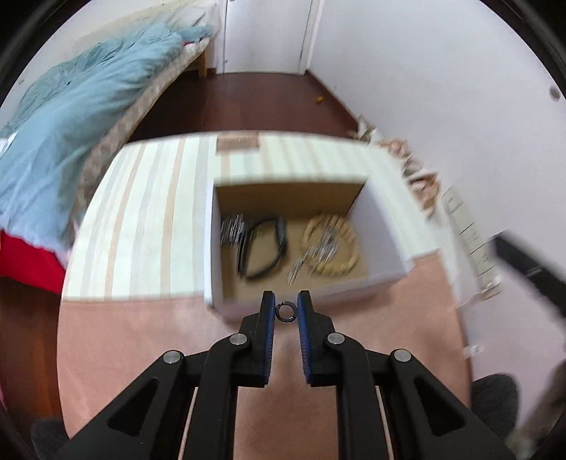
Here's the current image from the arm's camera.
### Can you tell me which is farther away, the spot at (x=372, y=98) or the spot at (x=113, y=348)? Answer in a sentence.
Of the spot at (x=372, y=98) and the spot at (x=113, y=348), the more remote from the camera is the spot at (x=372, y=98).

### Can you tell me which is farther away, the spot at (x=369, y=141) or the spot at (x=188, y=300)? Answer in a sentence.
Of the spot at (x=369, y=141) and the spot at (x=188, y=300), the more remote from the camera is the spot at (x=369, y=141).

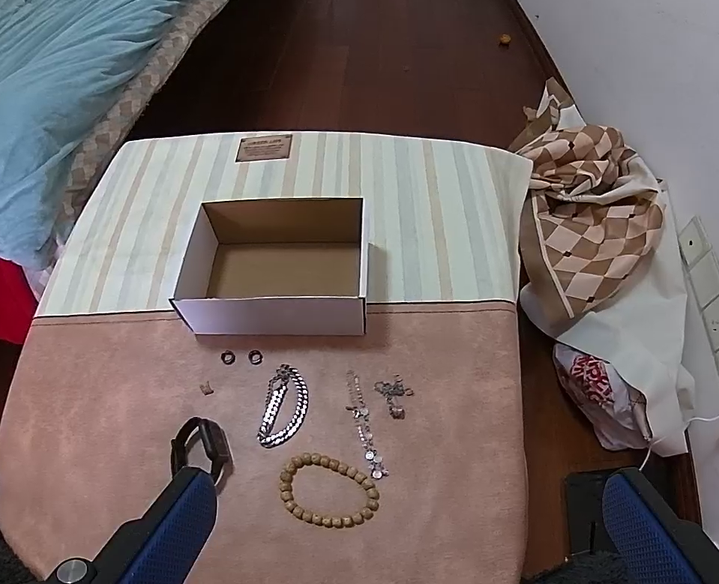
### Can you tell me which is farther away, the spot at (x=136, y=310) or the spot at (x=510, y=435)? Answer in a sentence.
Of the spot at (x=136, y=310) and the spot at (x=510, y=435), the more remote from the camera is the spot at (x=136, y=310).

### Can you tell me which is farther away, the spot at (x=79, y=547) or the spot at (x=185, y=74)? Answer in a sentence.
Of the spot at (x=79, y=547) and the spot at (x=185, y=74), the more remote from the camera is the spot at (x=185, y=74).

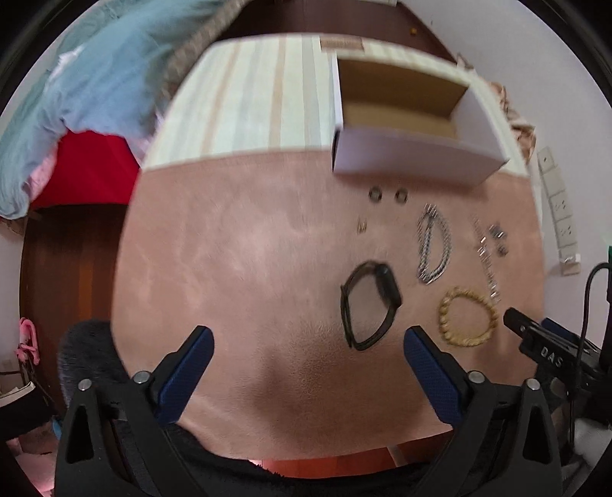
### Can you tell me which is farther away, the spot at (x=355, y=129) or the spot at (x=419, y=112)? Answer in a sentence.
Of the spot at (x=355, y=129) and the spot at (x=419, y=112), the more remote from the camera is the spot at (x=419, y=112).

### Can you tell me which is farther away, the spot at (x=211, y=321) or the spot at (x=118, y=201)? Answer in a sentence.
Of the spot at (x=211, y=321) and the spot at (x=118, y=201), the more remote from the camera is the spot at (x=118, y=201).

